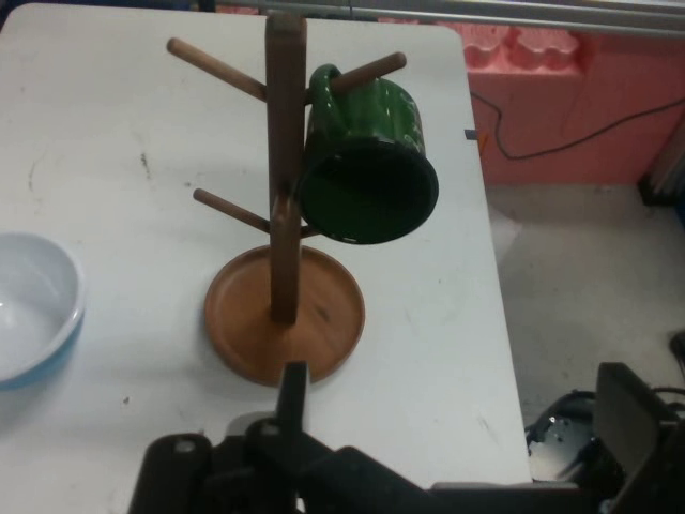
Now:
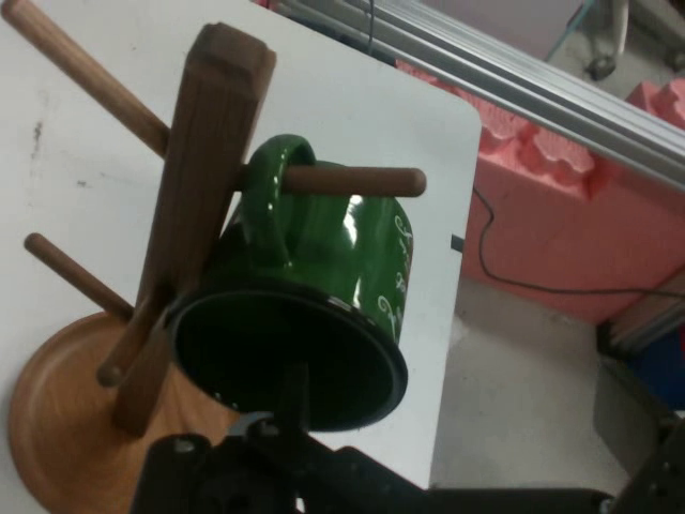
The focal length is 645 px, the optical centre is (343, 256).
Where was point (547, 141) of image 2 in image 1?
[530, 38]
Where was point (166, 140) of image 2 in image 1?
[264, 90]
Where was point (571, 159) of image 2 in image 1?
[556, 45]
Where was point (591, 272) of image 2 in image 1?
[612, 137]
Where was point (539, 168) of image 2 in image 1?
[532, 63]
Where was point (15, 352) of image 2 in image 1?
[192, 300]
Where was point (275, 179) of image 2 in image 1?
[326, 88]
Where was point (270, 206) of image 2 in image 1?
[328, 104]
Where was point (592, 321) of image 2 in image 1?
[631, 181]
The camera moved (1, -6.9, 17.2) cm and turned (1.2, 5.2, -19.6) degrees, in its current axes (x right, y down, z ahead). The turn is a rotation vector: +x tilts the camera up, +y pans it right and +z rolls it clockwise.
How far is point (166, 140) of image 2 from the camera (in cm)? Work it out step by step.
Same point in image 1: (264, 90)
Lens distortion: small
With the camera's turn undone = (264, 90) rotated by (-1.2, -5.2, 19.6) degrees = (264, 75)
Disparity in x = 264 - 166 = 98 px
Pixels from centre = 264 - 343 = -79 px
Depth = (focal length * move right - pixels from centre * move ahead) / disparity = (645 * 1 - (-79) * 17.2) / 98 = (645 - (-1358.8)) / 98 = 2003.8 / 98 = 20.4 cm
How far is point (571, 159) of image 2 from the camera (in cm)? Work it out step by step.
Same point in image 1: (556, 45)
Lens distortion: small
With the camera's turn undone = (556, 45) rotated by (-1.2, -5.2, 19.6) degrees = (546, 136)
Disparity in x = 546 - 571 = -25 px
Pixels from centre = 546 - 343 = 203 px
Depth = (focal length * move right - pixels from centre * move ahead) / disparity = (645 * 1 - 203 * 17.2) / (-25) = (645 - 3491.6) / (-25) = -2846.6 / (-25) = 113.9 cm
